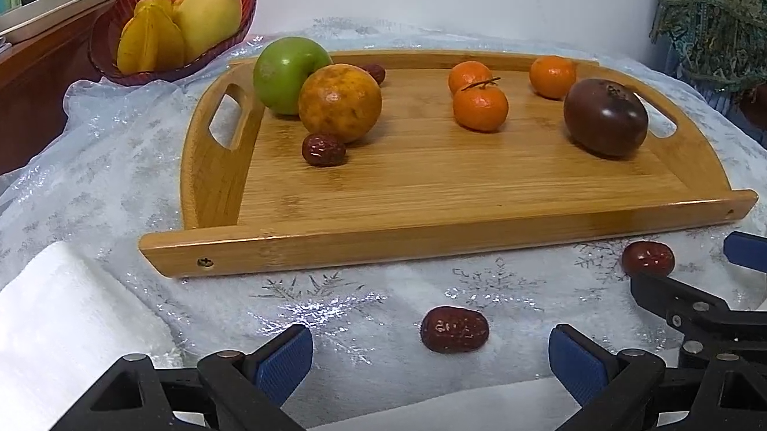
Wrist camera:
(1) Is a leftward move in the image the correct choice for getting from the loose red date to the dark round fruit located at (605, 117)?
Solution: No.
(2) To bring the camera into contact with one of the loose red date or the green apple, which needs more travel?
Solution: The green apple.
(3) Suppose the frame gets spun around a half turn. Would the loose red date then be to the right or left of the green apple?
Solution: Left.
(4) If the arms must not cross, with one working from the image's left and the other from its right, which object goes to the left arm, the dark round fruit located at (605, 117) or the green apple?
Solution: The green apple.
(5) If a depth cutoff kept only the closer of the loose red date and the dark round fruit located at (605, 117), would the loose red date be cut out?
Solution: No.
